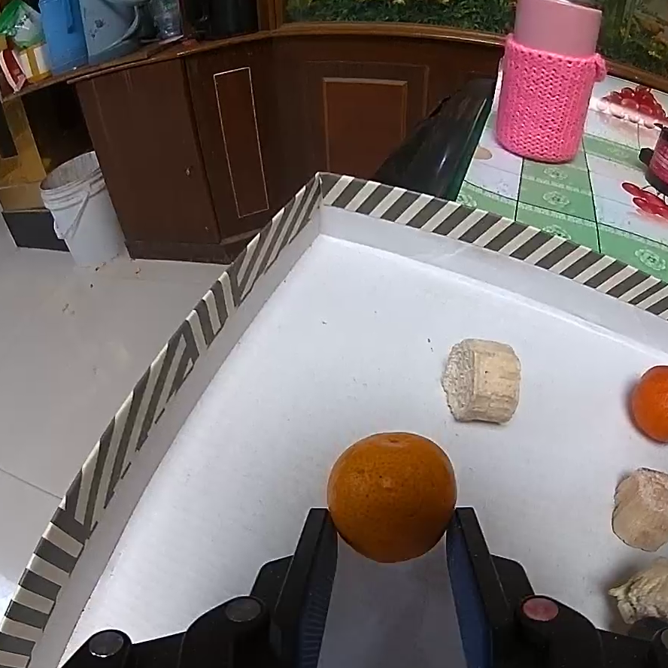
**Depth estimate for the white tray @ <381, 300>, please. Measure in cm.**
20.1 centimetres, roughly.

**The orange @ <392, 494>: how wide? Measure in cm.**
Best guess: 3.3 centimetres.

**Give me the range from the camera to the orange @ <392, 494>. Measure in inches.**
Its depth is about 4.2 inches.

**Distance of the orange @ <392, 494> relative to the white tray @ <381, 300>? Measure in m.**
That's roughly 0.116 metres.

